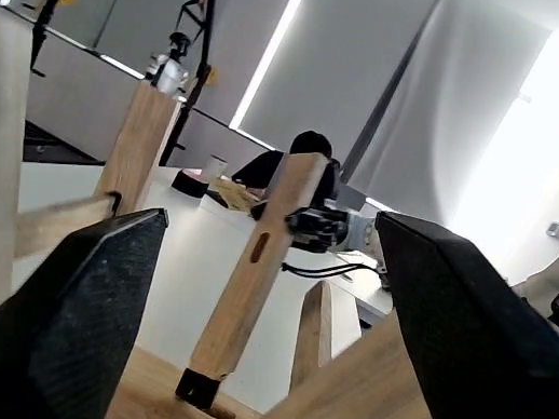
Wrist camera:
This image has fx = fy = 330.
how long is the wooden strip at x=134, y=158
about 8.3 centimeters
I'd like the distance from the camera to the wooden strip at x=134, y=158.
about 25.3 centimeters
